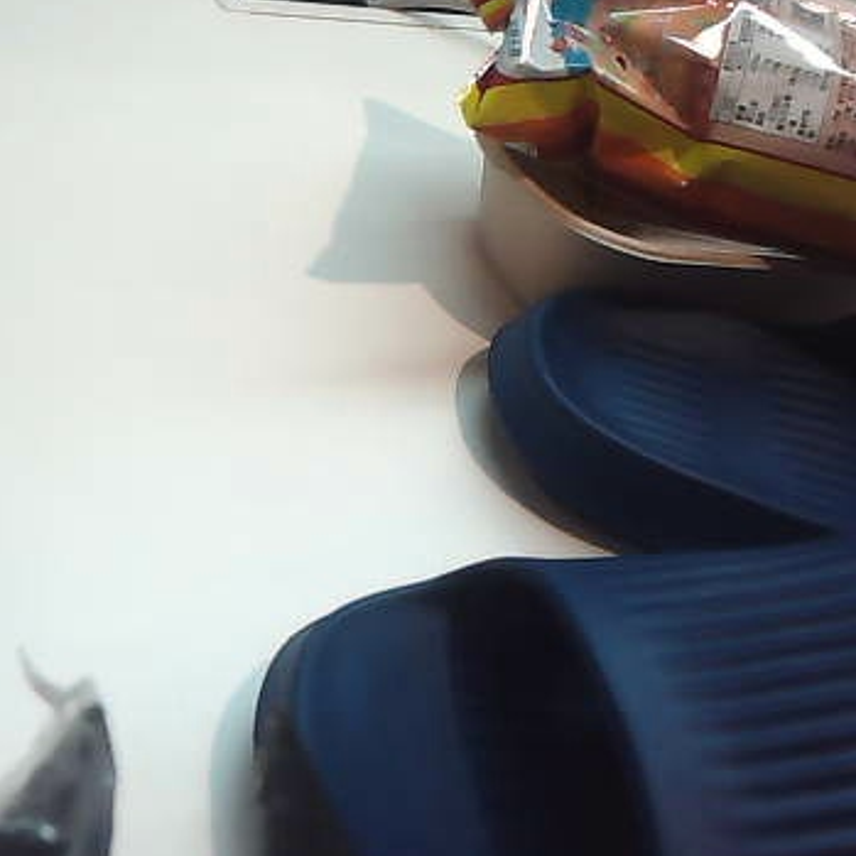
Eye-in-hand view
my fingertips and the box near (528, 214): how far apart?
=> About 279 mm straight-line.
I need to line up with the bag near (737, 106). How far sideways?
=> 135 mm right, roughly.
Along the gripper's pointing direction, would the bag near (737, 106) lie beyond a 100 mm advance? Return a boolean.
=> true
